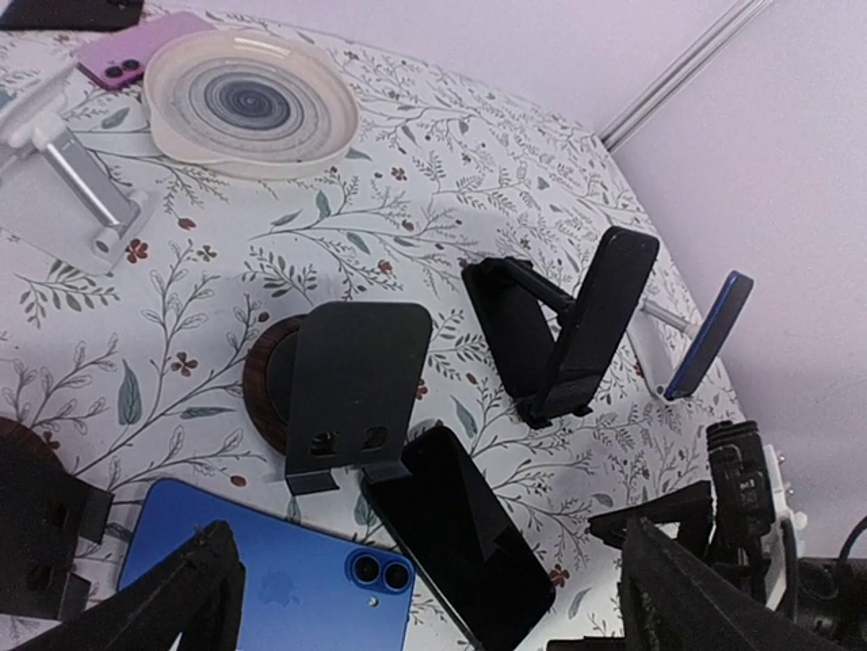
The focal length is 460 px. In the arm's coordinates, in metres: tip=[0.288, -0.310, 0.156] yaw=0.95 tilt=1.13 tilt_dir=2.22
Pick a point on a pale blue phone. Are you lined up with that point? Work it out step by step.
Pale blue phone: pixel (320, 590)
Spot straight below the gripper: (276, 566)
Gap right in the picture ≈ 0.024 m
Gap up in the picture ≈ -0.009 m
Picture right, in the arm's axes = (cos(yaw), sin(yaw)) = (cos(0.95), sin(0.95)) = (0.582, 0.813)
Picture up, in the arm's axes = (-sin(yaw), cos(yaw)) = (-0.813, 0.582)
Move = gap right · picture right + gap up · picture up = 0.024 · (0.582, 0.813) + (-0.009) · (-0.813, 0.582) = (0.021, 0.014) m
Goal = tip + move = (0.288, -0.310) + (0.021, 0.014) = (0.309, -0.296) m
Length of the move = √(0.021² + 0.014²) = 0.025 m
Lined up (within 0.02 m)? 0.025 ≥ 0.02, so no
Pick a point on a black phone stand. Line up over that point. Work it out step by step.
Black phone stand: pixel (354, 360)
Spot straight below the gripper: (276, 566)
Gap right in the picture ≈ 0.011 m
Gap up in the picture ≈ 0.093 m
Picture right, in the arm's axes = (cos(yaw), sin(yaw)) = (cos(0.95), sin(0.95)) = (0.582, 0.813)
Picture up, in the arm's axes = (-sin(yaw), cos(yaw)) = (-0.813, 0.582)
Move = gap right · picture right + gap up · picture up = 0.011 · (0.582, 0.813) + 0.093 · (-0.813, 0.582) = (-0.069, 0.063) m
Goal = tip + move = (0.288, -0.310) + (-0.069, 0.063) = (0.219, -0.247) m
Length of the move = √((-0.069)² + 0.063²) = 0.093 m
Already lined up (within 0.02 m)? 0.093 ≥ 0.02, so no
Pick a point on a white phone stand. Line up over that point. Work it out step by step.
White phone stand: pixel (61, 204)
Spot straight below the gripper: (276, 566)
Gap right in the picture ≈ -0.179 m
Gap up in the picture ≈ 0.172 m
Picture right, in the arm's axes = (cos(yaw), sin(yaw)) = (cos(0.95), sin(0.95)) = (0.582, 0.813)
Picture up, in the arm's axes = (-sin(yaw), cos(yaw)) = (-0.813, 0.582)
Move = gap right · picture right + gap up · picture up = -0.179 · (0.582, 0.813) + 0.172 · (-0.813, 0.582) = (-0.244, -0.045) m
Goal = tip + move = (0.288, -0.310) + (-0.244, -0.045) = (0.044, -0.355) m
Length of the move = √((-0.244)² + (-0.045)²) = 0.248 m
Already lined up (within 0.02 m)? 0.248 ≥ 0.02, so no
